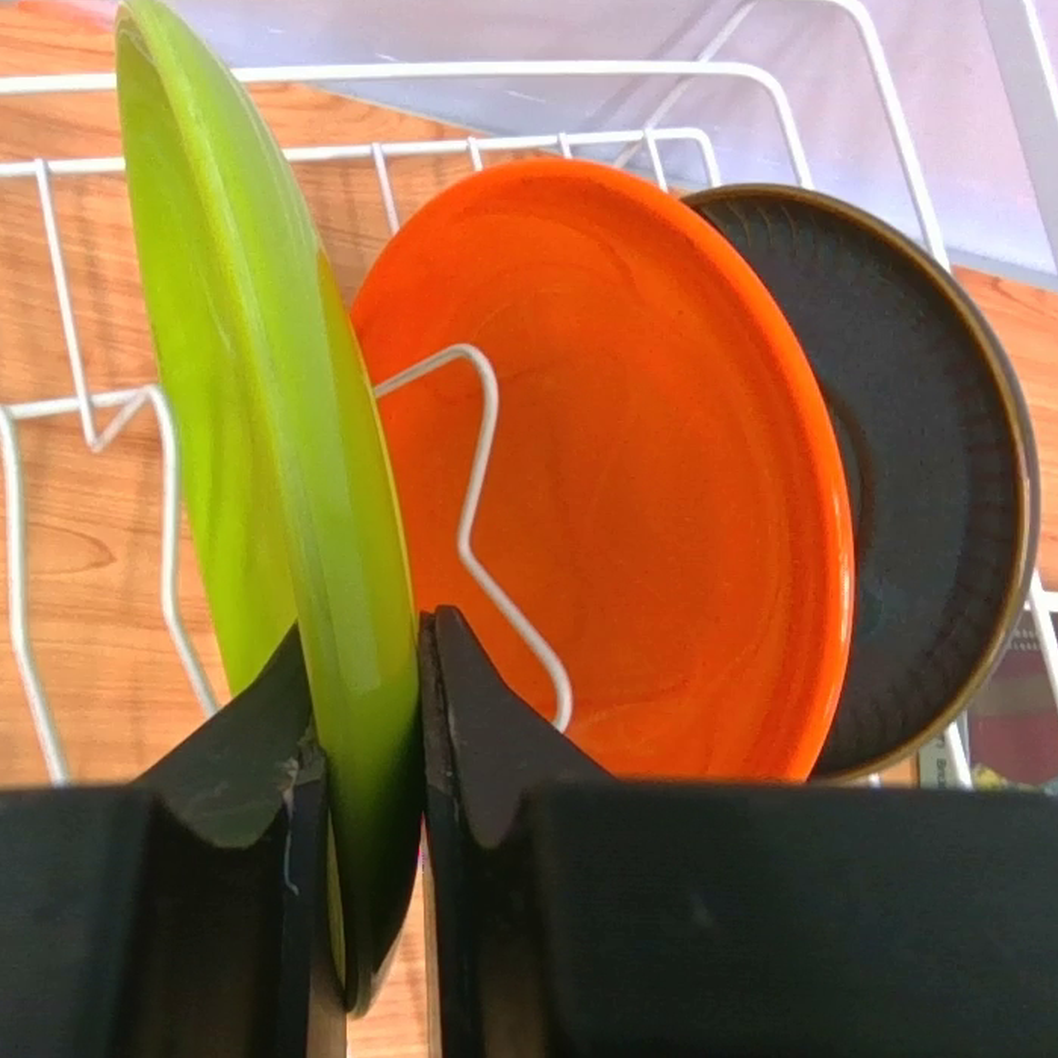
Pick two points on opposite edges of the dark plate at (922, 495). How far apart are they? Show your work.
Physical size ≈ 10.5 cm
Opposite edges: (833, 200), (949, 720)
Size in pixels = √((949 - 833)² + (720 - 200)²) = 533 px
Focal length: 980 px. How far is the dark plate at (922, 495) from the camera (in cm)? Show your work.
Depth = focal length × physical size / size in pixels = 980 × 10.5 / 533 = 19.3 cm
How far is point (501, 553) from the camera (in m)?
0.198
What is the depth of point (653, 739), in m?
0.170
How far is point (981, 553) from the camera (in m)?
0.183
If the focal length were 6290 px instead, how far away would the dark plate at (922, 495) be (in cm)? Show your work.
Depth = focal length × physical size / size in pixels = 6290 × 10.5 / 533 = 123.9 cm
